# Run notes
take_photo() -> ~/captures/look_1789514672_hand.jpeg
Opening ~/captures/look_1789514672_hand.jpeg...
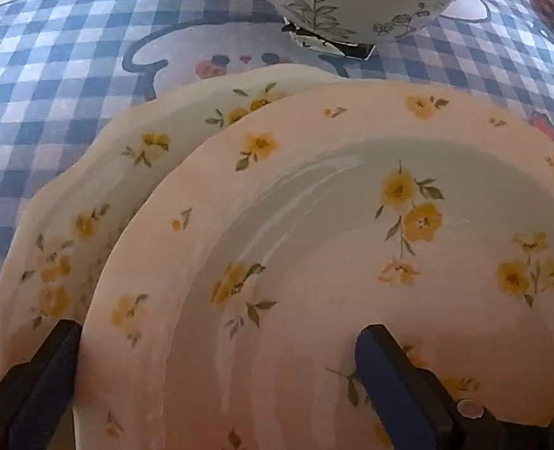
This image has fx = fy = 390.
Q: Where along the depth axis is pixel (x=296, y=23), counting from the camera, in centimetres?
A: 17.1 cm
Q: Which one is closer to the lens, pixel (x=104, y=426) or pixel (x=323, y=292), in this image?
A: pixel (x=104, y=426)
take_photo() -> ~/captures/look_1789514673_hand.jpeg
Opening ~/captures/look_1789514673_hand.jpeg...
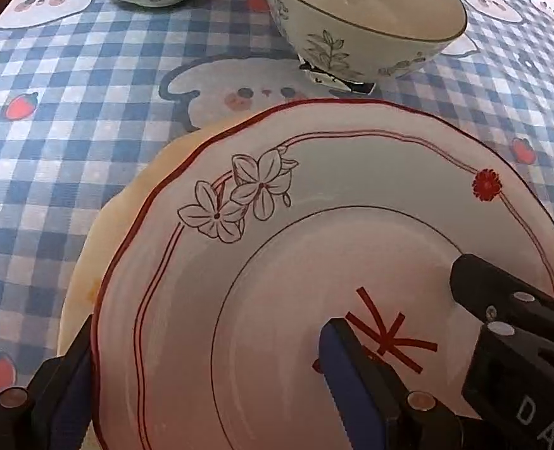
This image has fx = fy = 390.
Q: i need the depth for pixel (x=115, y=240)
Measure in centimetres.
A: 13.2 cm
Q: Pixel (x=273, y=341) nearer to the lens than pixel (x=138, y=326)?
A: no
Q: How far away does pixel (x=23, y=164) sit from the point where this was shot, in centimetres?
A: 18.0 cm
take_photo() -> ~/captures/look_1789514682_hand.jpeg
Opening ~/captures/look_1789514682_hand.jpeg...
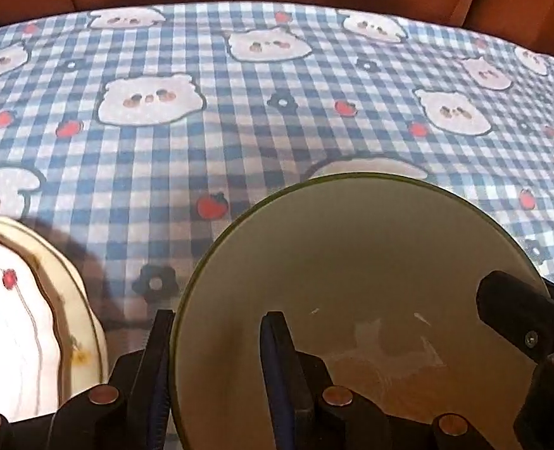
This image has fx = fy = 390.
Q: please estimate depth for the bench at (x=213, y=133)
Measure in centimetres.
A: 31.9 cm
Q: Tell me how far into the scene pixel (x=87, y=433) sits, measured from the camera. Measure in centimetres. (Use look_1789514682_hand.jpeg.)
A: 5.9 cm
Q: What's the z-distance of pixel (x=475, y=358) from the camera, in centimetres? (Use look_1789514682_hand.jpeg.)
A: 12.3 cm
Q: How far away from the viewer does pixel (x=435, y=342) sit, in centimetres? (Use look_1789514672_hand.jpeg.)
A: 12.7 cm
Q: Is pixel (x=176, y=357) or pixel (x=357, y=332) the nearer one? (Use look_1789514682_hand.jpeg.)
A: pixel (x=176, y=357)
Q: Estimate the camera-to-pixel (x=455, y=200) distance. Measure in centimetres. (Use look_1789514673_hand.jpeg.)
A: 14.2 cm
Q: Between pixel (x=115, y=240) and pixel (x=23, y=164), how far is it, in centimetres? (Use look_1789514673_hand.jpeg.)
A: 10.2 cm
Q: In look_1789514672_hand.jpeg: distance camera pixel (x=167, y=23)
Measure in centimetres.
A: 19.6 cm
